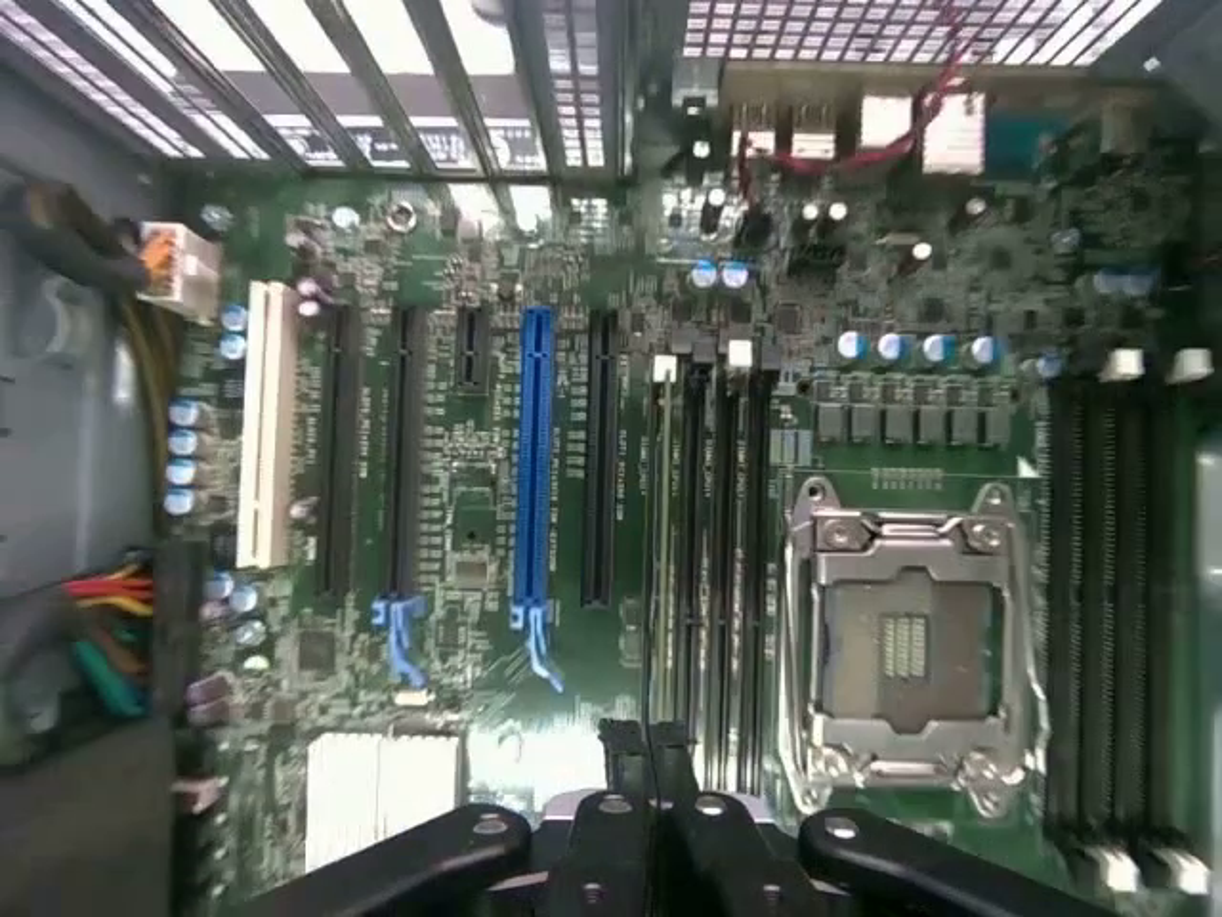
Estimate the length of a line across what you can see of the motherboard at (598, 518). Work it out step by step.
Actual span ≈ 31.3 cm
Edge pixels: (176, 518), (1180, 520)
Span in the image = √((1180 - 176)² + (520 - 518)²) = 1004 px
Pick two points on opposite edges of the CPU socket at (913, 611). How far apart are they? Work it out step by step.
Actual span ≈ 8.3 cm
Edge pixels: (906, 786), (918, 513)
Span in the image = √((918 - 906)² + (786 - 513)²) = 273 px
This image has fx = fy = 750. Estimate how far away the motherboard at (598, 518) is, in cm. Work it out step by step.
Distance = focal length · actual span / span in the image = 750 · 31.3 / 1004 = 23.4 cm
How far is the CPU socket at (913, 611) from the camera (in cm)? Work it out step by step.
Distance = focal length · actual span / span in the image = 750 · 8.3 / 273 = 22.8 cm
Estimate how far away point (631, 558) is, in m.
0.23
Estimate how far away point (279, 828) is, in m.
0.23
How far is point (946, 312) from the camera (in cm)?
23.5
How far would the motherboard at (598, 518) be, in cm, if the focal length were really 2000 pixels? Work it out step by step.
Distance = focal length · actual span / span in the image = 2000 · 31.3 / 1004 = 62.4 cm
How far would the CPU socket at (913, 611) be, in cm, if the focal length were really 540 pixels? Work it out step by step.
Distance = focal length · actual span / span in the image = 540 · 8.3 / 273 = 16.4 cm
